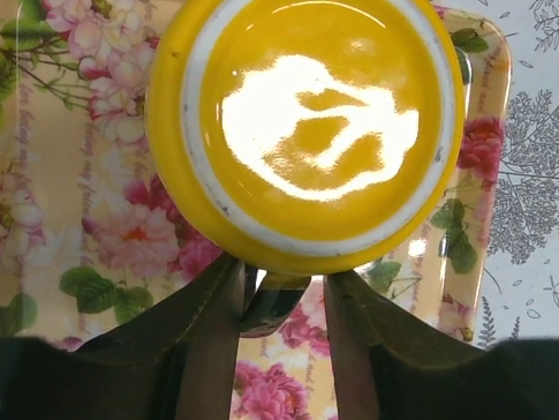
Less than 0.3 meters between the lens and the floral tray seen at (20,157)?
Yes
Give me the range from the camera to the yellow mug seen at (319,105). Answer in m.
0.103 meters
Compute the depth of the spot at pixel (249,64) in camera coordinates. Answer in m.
0.100 meters
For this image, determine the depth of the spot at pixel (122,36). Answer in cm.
17.1 centimeters
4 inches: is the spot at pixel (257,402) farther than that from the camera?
Yes
